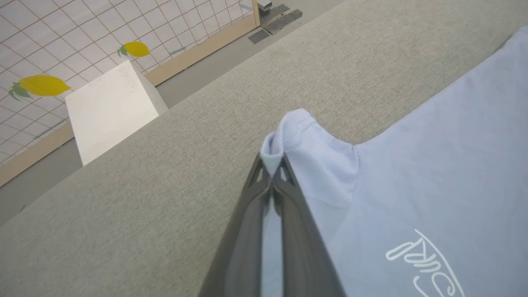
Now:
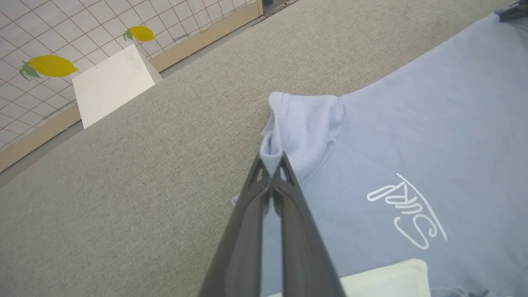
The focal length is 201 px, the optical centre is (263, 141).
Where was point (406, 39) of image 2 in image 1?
[416, 77]
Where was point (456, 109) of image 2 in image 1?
[471, 155]
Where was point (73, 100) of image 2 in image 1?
[66, 118]
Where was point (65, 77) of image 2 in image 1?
[58, 95]
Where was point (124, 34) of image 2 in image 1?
[119, 51]
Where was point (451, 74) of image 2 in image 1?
[464, 116]
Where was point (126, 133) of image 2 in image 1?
[129, 180]
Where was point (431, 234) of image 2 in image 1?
[449, 293]
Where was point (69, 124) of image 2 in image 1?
[62, 142]
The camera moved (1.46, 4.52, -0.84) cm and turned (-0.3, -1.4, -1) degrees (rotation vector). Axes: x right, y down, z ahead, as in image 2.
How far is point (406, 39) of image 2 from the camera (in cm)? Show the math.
In image 1: (416, 77)
Lens distortion: small
With the camera's turn undone = (416, 77) rotated by (0.3, 1.4, 1) degrees = (425, 77)
Shift in y = 77 - 39 = 38 px
Pixels from centre = 77 - 141 = -64 px
Depth = (focal length * move down - pixels from centre * move ahead) / shift = (201 * 4.52 - (-64) * (-0.84)) / 38 = (908.52 - 53.76) / 38 = 854.76 / 38 = 22.5 cm
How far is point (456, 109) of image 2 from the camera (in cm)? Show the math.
In image 1: (471, 155)
Lens distortion: too large to triangulate
Depth ≈ 17.8 cm
